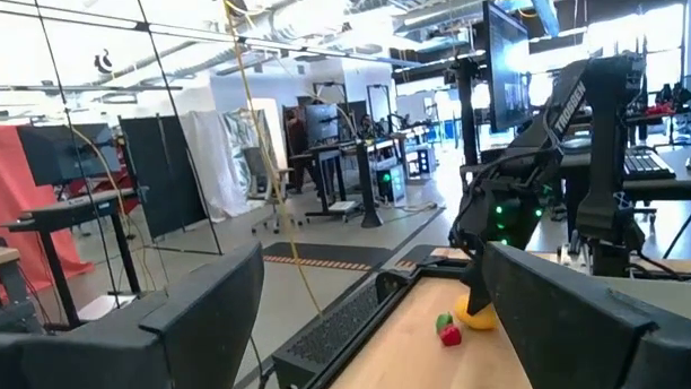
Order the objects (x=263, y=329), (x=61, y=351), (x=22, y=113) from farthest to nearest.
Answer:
(x=22, y=113) → (x=263, y=329) → (x=61, y=351)

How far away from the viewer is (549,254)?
0.823 meters

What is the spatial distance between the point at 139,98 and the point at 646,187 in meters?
5.693

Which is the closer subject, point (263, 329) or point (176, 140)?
point (263, 329)

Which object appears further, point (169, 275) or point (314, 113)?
point (314, 113)

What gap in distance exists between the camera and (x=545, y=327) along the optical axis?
82 millimetres

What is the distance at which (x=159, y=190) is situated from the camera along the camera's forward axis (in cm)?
503.3

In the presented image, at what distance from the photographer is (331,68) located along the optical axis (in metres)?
5.657

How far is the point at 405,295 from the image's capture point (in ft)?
2.496

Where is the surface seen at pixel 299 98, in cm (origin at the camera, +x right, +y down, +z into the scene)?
(-69.4, -144.7, 557.2)

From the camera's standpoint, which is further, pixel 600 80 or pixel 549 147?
pixel 600 80

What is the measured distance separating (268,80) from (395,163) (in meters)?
2.288

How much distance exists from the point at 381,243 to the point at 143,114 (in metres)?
3.888

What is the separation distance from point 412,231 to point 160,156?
11.856 ft

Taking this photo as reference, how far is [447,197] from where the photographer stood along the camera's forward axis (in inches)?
194.77

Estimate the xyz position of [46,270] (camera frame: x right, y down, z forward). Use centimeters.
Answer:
(-243.2, 62.1, 293.2)

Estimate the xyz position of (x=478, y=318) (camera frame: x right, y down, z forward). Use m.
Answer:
(0.214, 0.199, 0.584)

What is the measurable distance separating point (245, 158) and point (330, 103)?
5.438 feet

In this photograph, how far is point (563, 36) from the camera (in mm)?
4706

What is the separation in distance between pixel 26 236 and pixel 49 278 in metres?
0.380

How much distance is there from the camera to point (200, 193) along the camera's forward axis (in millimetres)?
5438

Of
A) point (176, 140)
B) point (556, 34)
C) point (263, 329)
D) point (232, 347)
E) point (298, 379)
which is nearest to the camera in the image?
point (232, 347)

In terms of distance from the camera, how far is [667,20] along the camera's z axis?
4.064 metres
